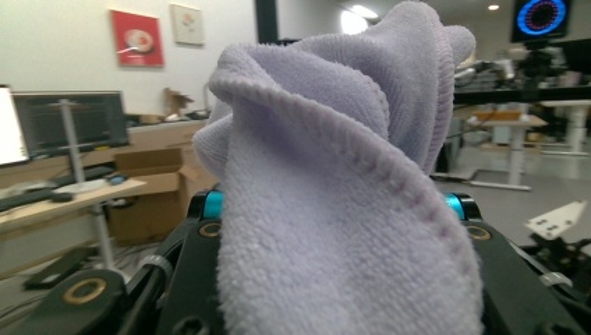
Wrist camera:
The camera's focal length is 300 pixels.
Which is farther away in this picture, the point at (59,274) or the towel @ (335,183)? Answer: The point at (59,274).
